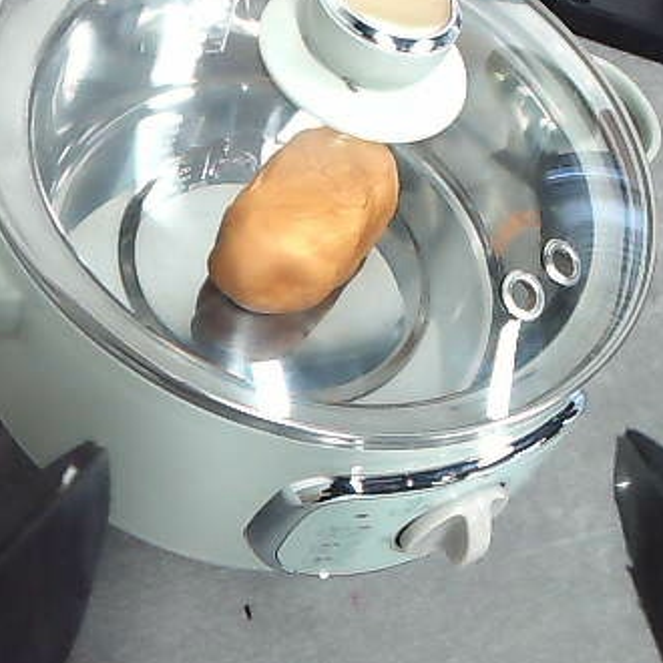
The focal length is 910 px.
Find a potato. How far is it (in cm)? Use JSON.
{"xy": [306, 222], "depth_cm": 33.4}
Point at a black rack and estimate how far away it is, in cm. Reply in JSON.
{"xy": [651, 1], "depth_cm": 66.9}
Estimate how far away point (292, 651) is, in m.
0.349
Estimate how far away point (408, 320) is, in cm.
42.0
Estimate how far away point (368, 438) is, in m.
0.251
